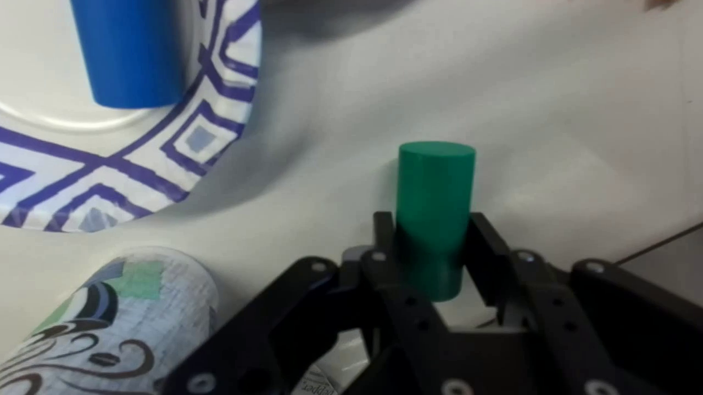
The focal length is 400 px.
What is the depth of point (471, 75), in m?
0.171
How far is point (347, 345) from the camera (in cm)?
22.8
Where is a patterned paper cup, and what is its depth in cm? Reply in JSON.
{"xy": [165, 302], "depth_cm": 16.0}
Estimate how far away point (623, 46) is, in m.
0.171
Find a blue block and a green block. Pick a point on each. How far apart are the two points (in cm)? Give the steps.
Blue block: at (132, 54), depth ≈ 13.2 cm
Green block: at (435, 180), depth ≈ 14.8 cm
Offset across the image ≈ 11.1 cm
Depth offset = 14.8 - 13.2 = 1.6 cm
Straight-line distance = √(offset across the image² + depth offset²) = √(11.1² + 1.6²) = 11.2 cm
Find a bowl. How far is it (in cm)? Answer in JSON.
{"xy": [105, 176], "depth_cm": 15.5}
